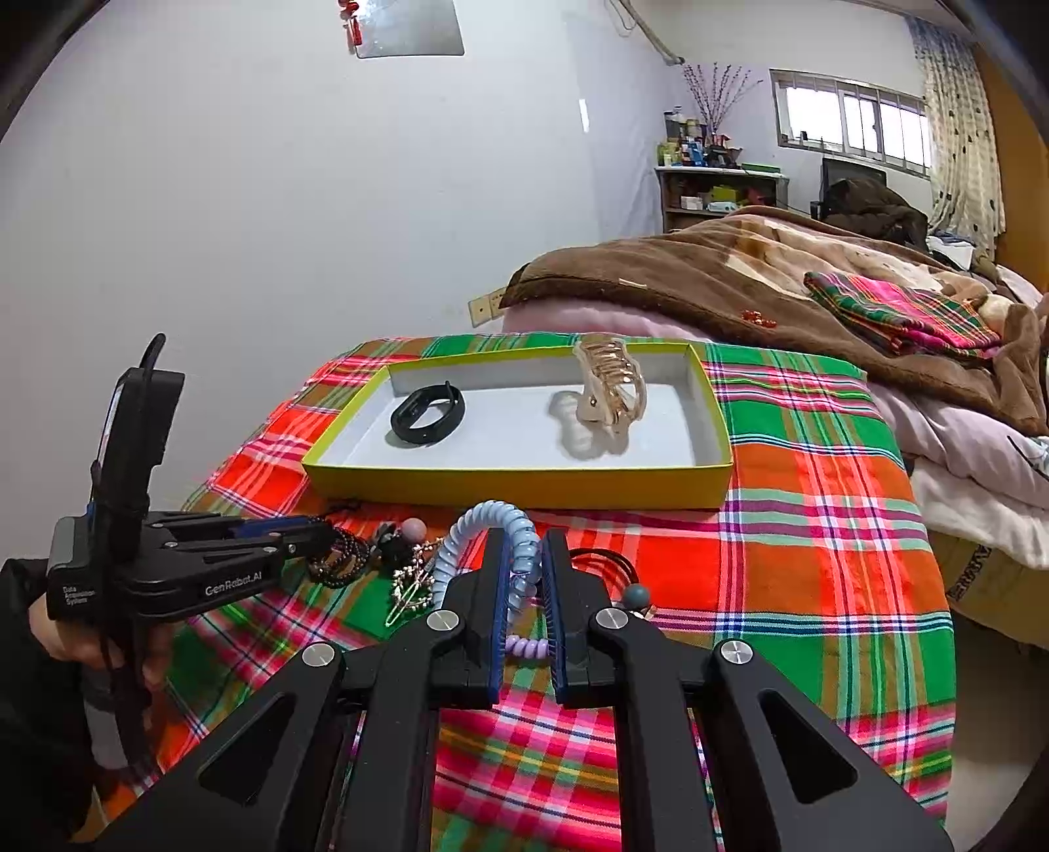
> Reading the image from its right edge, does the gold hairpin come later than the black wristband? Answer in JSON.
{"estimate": "no"}
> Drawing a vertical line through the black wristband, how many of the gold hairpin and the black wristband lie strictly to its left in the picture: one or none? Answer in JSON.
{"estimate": "none"}
